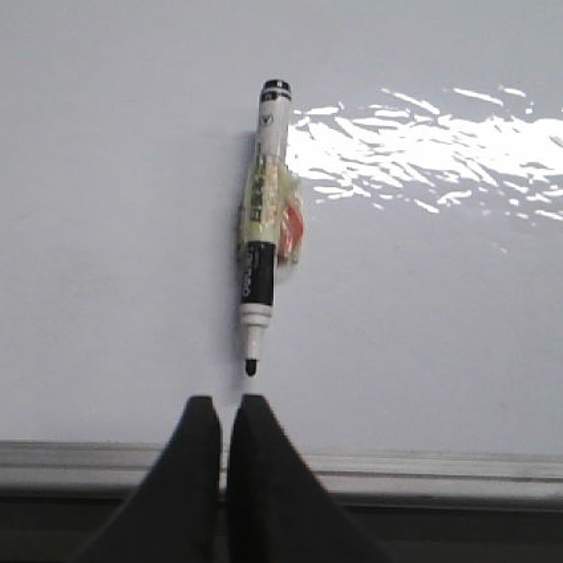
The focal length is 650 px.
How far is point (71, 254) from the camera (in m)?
0.308
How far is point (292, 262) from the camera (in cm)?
30.4
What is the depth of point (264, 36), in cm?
35.1
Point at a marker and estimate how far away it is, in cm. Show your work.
Location: (263, 206)
Endpoints: (248, 375), (273, 80)
Size in the image = √((273 - 248)² + (375 - 80)²) = 296 px
Physical size ≈ 13.6 cm
Depth = focal length · physical size / size in the image = 650 · 13.6 / 296 = 29.9 cm
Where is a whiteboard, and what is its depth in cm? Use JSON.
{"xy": [28, 133], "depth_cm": 32.9}
